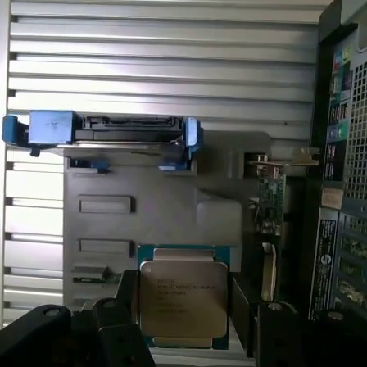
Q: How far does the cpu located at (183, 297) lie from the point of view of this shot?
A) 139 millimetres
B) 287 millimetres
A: A
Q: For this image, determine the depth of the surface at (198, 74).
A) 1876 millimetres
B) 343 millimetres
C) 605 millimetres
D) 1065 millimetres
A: B
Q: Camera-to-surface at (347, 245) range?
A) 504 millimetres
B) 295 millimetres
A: B
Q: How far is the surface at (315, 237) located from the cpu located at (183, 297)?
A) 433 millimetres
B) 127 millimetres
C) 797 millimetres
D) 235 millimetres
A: D
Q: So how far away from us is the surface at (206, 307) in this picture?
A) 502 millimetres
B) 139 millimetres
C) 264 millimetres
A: B
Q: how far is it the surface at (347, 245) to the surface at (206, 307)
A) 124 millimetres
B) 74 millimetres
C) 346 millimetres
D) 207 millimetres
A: D
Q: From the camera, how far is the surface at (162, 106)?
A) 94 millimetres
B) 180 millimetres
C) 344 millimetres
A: C
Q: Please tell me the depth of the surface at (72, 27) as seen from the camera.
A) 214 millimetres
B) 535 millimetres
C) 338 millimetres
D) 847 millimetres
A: C
